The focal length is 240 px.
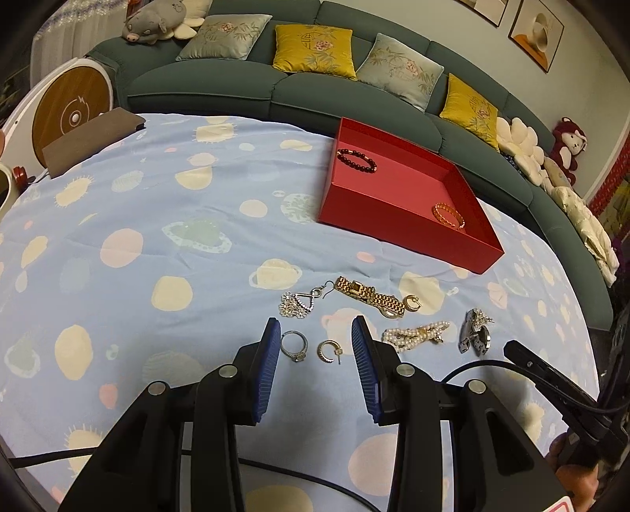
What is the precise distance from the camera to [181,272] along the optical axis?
180 mm

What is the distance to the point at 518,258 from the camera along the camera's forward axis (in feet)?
1.175

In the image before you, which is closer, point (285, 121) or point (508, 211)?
point (285, 121)

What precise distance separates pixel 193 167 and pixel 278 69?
981mm

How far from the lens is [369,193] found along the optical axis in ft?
1.047

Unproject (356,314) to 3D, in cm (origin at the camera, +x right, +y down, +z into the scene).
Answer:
(3.3, 4.2, 20.1)

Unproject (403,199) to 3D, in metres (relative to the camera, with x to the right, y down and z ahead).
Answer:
(0.130, -0.097, 0.339)

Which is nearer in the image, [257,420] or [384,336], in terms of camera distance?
[257,420]

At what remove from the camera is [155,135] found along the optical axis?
0.290 metres

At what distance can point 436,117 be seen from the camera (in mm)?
1005

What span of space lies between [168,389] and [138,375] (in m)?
0.097

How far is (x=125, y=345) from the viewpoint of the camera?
13.0 cm

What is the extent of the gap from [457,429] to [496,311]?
267 mm

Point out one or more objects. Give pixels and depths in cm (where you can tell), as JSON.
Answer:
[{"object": "gold hoop earring", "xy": [329, 351]}, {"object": "green sofa", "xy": [244, 85], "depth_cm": 70.9}, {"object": "dark bead bracelet", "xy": [356, 160]}, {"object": "pearl strand", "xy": [415, 335]}, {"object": "silver ring", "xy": [294, 345]}, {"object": "gold bracelet", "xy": [449, 216]}]

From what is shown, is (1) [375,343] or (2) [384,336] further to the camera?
(2) [384,336]

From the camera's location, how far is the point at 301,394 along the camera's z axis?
151 mm

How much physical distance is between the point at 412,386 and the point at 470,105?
1549mm

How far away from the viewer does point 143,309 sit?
0.151 metres
